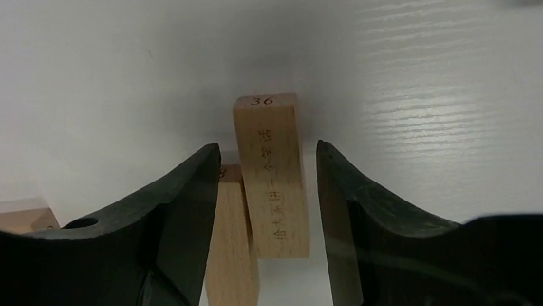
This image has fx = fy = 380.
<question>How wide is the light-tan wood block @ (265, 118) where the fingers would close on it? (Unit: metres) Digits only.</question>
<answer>0.024</answer>
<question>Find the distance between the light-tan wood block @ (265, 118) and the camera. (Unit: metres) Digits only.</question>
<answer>0.147</answer>
